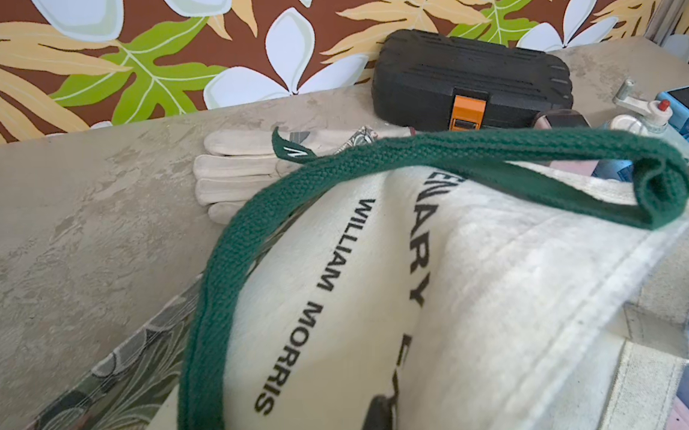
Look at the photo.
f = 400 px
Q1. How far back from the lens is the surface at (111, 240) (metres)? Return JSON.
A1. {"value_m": 0.405}

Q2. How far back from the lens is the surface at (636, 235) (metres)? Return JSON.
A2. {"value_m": 0.081}

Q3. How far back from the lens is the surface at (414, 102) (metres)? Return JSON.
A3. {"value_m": 0.474}

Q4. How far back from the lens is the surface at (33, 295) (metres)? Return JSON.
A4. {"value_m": 0.370}

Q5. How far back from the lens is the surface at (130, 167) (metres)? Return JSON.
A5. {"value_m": 0.468}

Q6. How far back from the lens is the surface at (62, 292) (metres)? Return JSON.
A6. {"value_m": 0.372}

